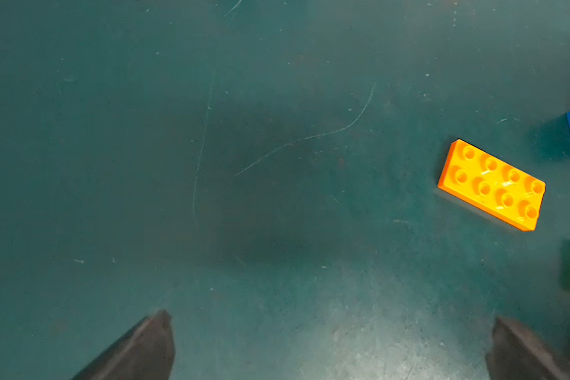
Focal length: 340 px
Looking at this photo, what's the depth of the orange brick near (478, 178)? 21 centimetres
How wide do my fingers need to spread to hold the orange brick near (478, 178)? 3 centimetres
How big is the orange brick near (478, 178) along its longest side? 6 centimetres
